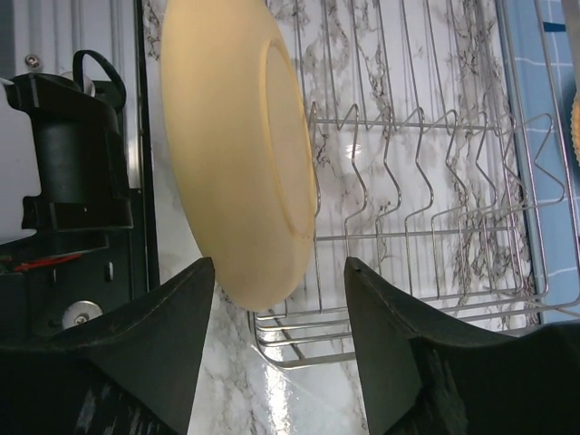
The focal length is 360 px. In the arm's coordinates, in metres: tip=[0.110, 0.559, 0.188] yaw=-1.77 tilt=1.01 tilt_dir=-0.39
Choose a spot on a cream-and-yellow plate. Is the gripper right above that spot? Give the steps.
Cream-and-yellow plate: pixel (232, 101)
Spot straight below the gripper: (267, 265)
Error right in the picture ≈ -0.020 m
Error up in the picture ≈ 0.065 m
Picture right, in the arm's axes = (cos(yaw), sin(yaw)) = (cos(-1.77), sin(-1.77)) = (-0.198, -0.980)
Picture up, in the arm's axes = (-sin(yaw), cos(yaw)) = (0.980, -0.198)
Move = error right · picture right + error up · picture up = -0.020 · (-0.198, -0.980) + 0.065 · (0.980, -0.198) = (0.068, 0.007) m
New position = tip + move = (0.110, 0.559) + (0.068, 0.007) = (0.178, 0.566) m
Distance to move = √(0.068² + 0.007²) = 0.068 m
Lined up (within 0.02 m)? 0.068 ≥ 0.02, so no
